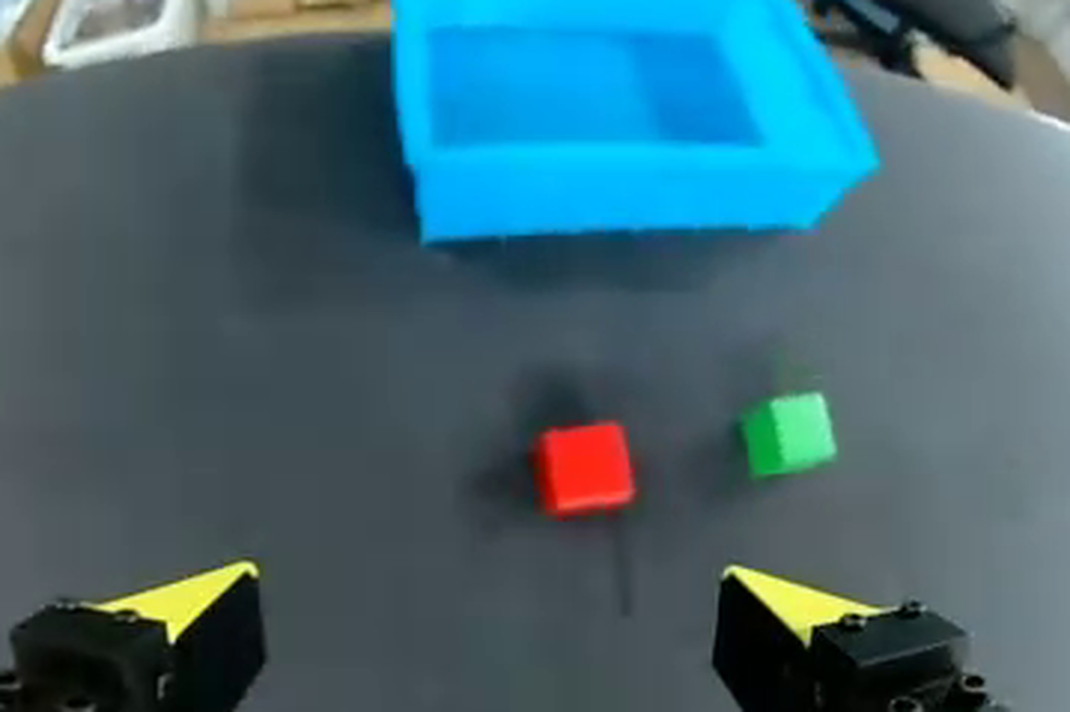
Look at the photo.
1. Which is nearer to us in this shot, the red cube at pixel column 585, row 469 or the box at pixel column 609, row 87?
The red cube is nearer.
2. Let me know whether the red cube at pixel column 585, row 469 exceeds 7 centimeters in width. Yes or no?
no
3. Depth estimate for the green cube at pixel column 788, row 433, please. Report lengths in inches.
Approximately 10 inches.
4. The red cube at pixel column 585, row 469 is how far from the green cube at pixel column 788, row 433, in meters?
My estimate is 0.10 meters.
